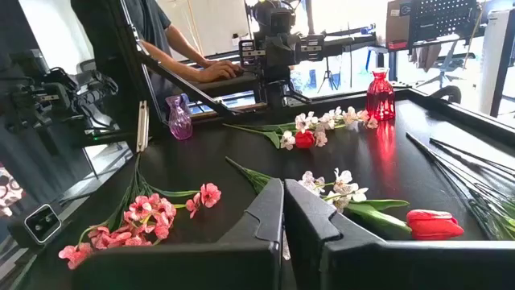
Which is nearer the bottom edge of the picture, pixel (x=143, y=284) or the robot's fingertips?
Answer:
Pixel (x=143, y=284).
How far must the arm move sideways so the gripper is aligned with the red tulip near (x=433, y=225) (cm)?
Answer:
Right by 15.8 centimetres.
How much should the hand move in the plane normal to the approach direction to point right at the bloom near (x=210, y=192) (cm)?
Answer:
Left by 8.7 centimetres; down by 14.3 centimetres.
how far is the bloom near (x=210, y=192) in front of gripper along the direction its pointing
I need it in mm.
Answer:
237 millimetres.
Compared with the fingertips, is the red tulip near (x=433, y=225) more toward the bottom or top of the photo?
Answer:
Bottom.
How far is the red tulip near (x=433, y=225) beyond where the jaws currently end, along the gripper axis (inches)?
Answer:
4.6 inches.
